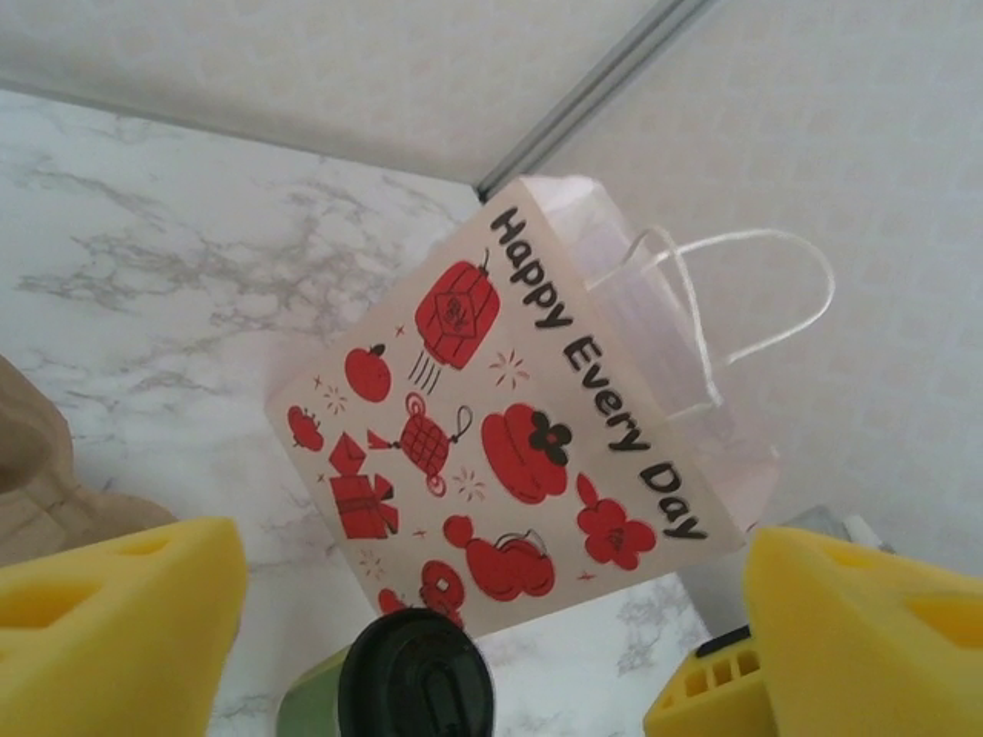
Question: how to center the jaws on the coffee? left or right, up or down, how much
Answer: 1.5 inches to the left and 7.8 inches down

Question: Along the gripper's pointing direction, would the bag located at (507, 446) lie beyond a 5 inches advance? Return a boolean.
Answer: true

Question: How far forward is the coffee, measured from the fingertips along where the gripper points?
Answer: 4.2 inches

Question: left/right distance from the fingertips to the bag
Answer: 0.2 inches to the right

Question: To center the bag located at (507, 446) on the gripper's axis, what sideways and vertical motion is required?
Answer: 0.2 inches to the right and 5.0 inches down

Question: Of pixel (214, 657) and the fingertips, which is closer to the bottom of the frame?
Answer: pixel (214, 657)

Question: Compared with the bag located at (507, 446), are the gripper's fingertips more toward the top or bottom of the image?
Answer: bottom

